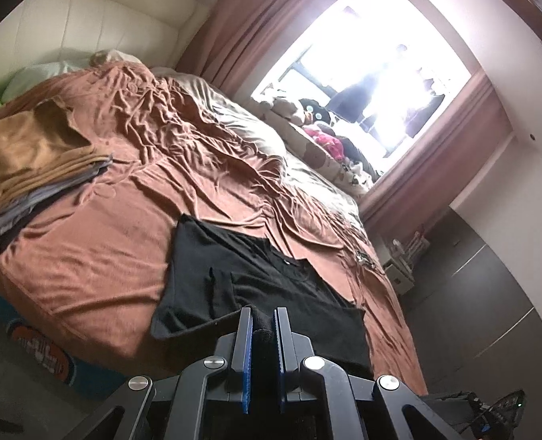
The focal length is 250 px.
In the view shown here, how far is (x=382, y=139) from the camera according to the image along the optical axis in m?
2.376

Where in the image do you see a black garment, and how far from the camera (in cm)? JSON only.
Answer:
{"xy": [242, 281], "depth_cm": 48.3}

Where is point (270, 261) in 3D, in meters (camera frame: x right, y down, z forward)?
(-0.001, 0.105, 0.615)

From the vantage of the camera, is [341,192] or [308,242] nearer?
[308,242]

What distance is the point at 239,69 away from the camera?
1.470 m

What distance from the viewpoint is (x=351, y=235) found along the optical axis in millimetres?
1206

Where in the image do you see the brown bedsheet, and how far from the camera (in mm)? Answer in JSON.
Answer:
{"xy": [108, 244], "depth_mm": 339}

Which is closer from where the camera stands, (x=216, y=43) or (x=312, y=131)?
(x=216, y=43)

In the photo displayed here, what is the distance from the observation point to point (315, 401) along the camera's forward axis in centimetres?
5.8

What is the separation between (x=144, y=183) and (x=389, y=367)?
863 mm

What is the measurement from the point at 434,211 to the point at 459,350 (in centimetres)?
128.6

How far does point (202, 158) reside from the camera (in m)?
0.792

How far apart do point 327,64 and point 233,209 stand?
224.2cm

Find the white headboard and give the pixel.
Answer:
[108,26]

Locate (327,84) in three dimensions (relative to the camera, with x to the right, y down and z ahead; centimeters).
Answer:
(59.2, -142.5, 223.4)

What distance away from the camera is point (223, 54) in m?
1.390

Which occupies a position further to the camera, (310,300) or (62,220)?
(310,300)

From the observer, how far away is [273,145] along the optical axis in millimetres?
1274

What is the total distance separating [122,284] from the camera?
0.305 metres

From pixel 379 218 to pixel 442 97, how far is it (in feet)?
4.839
